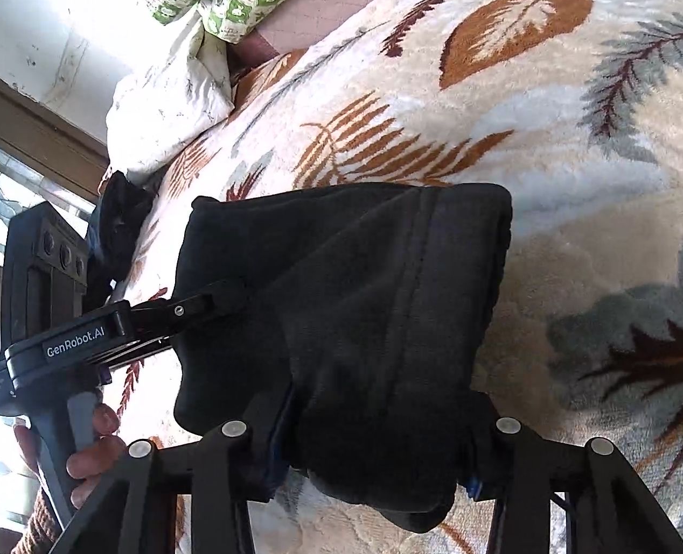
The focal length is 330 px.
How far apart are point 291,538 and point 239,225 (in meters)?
0.18

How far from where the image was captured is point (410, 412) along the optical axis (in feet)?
0.28

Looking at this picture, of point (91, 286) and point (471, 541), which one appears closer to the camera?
point (471, 541)

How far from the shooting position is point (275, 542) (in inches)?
5.32

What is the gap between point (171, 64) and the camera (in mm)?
458

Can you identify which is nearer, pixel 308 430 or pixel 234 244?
pixel 308 430

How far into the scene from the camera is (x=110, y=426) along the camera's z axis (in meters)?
0.15

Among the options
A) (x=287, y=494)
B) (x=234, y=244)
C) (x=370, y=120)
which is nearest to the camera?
(x=287, y=494)

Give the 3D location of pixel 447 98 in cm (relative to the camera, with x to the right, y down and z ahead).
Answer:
(6.9, -12.2, 19.2)

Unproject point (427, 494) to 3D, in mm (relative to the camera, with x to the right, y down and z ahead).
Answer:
(22, 58, 73)

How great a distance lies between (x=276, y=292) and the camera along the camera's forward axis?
0.16 meters

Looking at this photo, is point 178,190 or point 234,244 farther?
point 178,190

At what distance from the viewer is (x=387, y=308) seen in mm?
106

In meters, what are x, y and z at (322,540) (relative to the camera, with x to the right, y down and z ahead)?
(-0.012, 0.127, 0.122)

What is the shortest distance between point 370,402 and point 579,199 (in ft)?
0.39

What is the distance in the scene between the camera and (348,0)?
1.181ft

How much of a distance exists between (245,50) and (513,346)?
23.74 inches

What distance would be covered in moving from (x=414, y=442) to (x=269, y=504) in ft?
0.40

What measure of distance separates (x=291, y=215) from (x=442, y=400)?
0.404 feet

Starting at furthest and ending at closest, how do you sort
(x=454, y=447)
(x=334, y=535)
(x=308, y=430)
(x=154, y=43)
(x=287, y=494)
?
(x=154, y=43) > (x=287, y=494) > (x=334, y=535) > (x=308, y=430) > (x=454, y=447)

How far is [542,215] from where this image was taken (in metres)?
0.12

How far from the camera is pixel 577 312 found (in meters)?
0.10

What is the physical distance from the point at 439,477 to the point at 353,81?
0.32 metres
